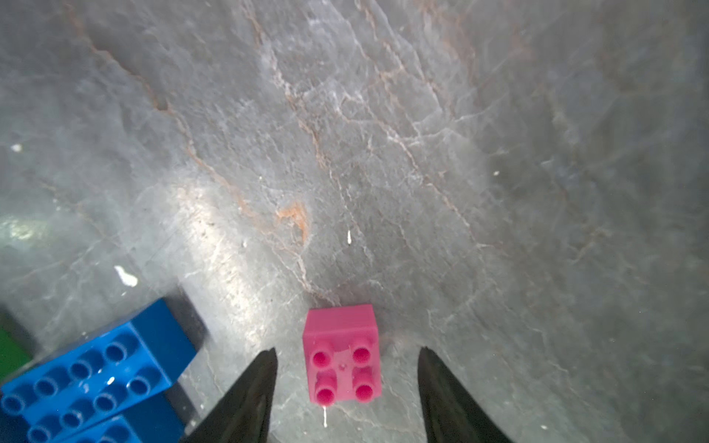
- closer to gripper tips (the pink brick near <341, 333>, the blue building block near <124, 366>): pink brick
